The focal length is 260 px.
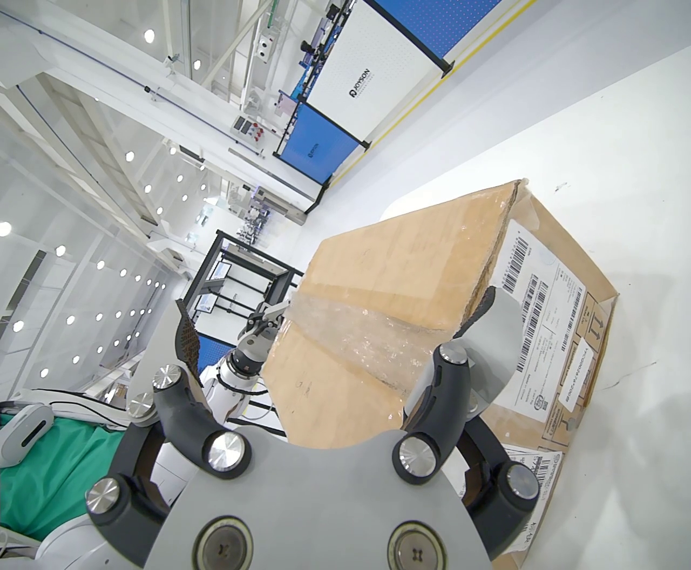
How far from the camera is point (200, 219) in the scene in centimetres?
524.1

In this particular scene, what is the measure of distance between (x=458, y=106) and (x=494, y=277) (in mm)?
2466

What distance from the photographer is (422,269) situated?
0.582 feet

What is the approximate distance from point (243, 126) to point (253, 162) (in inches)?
21.73

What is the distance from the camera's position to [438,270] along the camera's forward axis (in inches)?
6.52

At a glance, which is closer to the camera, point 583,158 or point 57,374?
point 583,158

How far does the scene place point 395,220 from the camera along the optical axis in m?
0.235

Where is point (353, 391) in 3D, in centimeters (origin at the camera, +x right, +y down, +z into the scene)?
(1.1, 7.8, 18.2)

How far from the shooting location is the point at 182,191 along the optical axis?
5311 mm

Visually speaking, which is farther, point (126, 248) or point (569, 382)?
point (126, 248)

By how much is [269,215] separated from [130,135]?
2.576 metres

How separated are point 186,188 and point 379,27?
468.1cm

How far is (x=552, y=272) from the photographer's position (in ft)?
0.536

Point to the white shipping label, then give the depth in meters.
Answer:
(545,324), 0.162 meters

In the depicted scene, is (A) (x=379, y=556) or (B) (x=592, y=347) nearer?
(A) (x=379, y=556)

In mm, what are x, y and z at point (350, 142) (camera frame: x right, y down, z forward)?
(185, -2053, 3830)

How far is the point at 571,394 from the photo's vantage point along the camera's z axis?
0.180 m

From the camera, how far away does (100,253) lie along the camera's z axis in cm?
452.1
